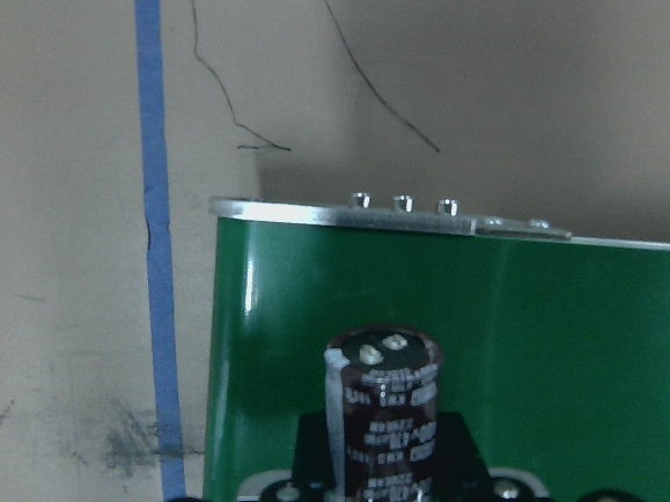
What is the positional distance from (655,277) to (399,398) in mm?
111

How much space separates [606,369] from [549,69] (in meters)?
0.134

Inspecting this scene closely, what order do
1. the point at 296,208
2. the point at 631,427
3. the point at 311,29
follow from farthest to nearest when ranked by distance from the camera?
the point at 311,29
the point at 631,427
the point at 296,208

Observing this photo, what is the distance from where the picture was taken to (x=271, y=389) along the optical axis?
172 millimetres

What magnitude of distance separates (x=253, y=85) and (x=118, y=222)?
82mm

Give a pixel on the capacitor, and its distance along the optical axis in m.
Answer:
(382, 420), 0.129 m

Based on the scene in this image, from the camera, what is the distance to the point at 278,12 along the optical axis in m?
0.226

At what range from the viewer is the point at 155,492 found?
0.243 metres

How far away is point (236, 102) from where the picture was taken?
228 millimetres

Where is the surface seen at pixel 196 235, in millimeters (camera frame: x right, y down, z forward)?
(-60, -7, 232)

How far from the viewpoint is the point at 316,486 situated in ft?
0.391

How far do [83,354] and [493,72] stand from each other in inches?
8.60

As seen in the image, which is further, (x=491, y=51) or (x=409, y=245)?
(x=491, y=51)

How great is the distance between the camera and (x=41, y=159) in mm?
224

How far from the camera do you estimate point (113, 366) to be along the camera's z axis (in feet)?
0.773

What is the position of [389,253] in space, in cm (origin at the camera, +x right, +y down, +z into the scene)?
(1.7, 0.1, 17.1)

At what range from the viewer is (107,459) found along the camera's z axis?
0.240 m

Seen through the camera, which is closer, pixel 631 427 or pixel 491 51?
pixel 631 427
